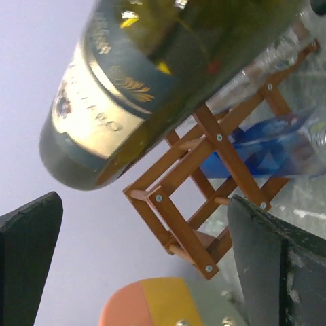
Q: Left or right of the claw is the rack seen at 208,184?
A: Right
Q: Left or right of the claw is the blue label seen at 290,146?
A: Right
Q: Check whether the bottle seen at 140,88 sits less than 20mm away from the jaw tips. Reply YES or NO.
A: NO
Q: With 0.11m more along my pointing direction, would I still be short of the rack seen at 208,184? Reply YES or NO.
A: YES
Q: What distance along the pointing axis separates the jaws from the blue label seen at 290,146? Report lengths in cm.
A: 13.8cm
